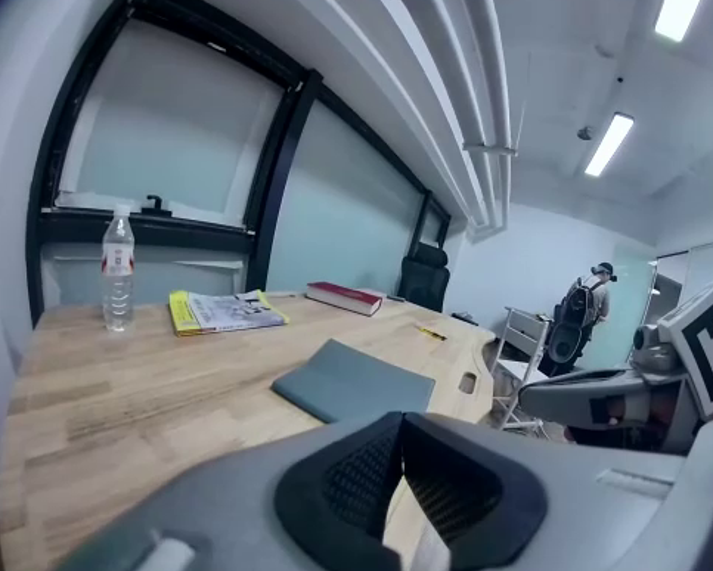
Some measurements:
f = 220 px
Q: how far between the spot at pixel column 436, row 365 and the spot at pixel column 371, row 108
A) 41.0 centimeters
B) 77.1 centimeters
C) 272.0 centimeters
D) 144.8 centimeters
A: D
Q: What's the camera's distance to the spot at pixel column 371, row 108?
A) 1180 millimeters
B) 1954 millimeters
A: A
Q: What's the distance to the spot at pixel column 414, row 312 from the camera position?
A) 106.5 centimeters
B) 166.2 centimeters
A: A
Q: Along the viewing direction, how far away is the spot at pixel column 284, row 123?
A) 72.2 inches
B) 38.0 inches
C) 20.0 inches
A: B
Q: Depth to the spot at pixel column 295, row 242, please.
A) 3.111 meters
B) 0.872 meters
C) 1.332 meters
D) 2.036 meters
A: C
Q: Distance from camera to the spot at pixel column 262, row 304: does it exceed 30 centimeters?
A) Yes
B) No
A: A
